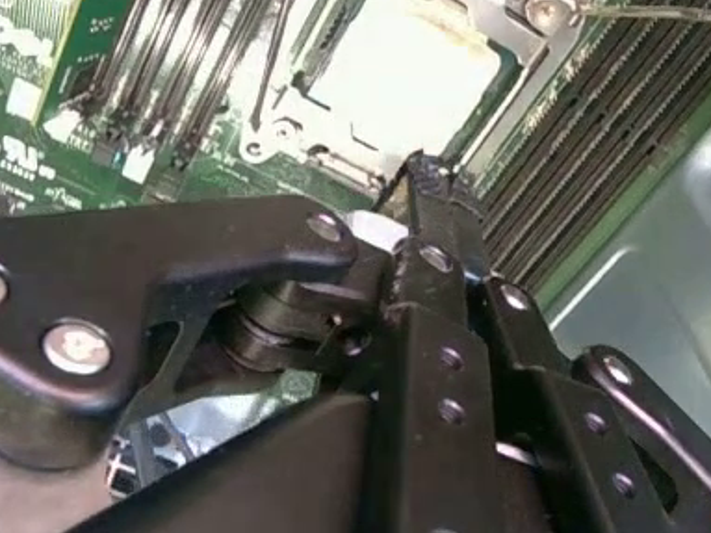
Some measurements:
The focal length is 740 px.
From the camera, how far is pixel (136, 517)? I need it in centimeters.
Pixel (136, 517) sits about 6.2cm away.
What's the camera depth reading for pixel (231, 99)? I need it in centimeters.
Roughly 22.4cm.
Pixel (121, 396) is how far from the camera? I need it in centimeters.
Roughly 6.9cm.
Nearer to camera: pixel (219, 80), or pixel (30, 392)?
Pixel (30, 392) is closer.
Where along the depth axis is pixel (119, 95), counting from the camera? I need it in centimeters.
The depth is 22.0cm.
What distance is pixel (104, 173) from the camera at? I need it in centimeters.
Approximately 24.2cm.
